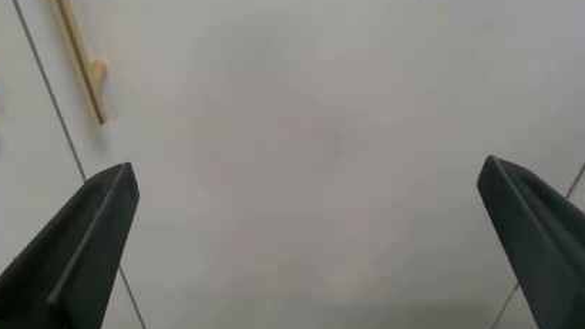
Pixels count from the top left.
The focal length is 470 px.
Pixel x=242, y=275 sits 42.8 cm from the camera.
Of pixel x=53, y=181 and pixel x=306, y=274, the shallower in depth is pixel x=53, y=181.
Between pixel x=382, y=272 and pixel x=12, y=70, the greater distance from the camera belongs to pixel x=382, y=272.
Measured from the camera, pixel x=461, y=309 is 47.5 cm away.
In this image, the depth of pixel x=138, y=136 is roughly 31.5 cm.
Between pixel x=306, y=274 and pixel x=138, y=136, the distance is 20.5 cm.
